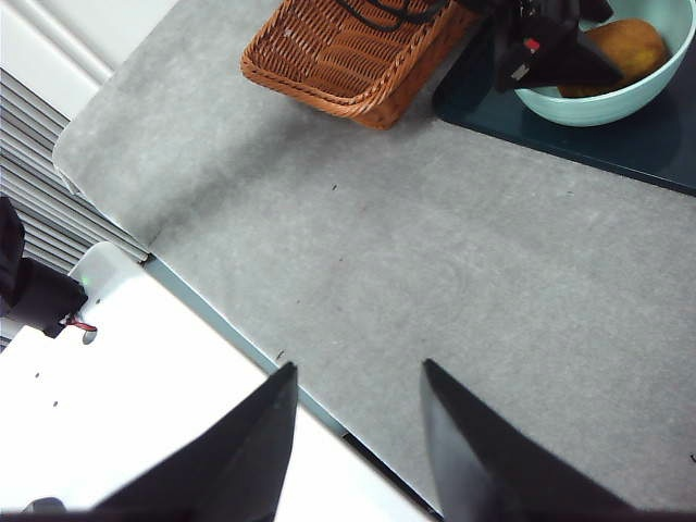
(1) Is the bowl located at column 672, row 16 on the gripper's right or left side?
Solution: right
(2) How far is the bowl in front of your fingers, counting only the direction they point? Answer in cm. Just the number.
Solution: 25.6
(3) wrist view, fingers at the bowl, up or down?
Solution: up
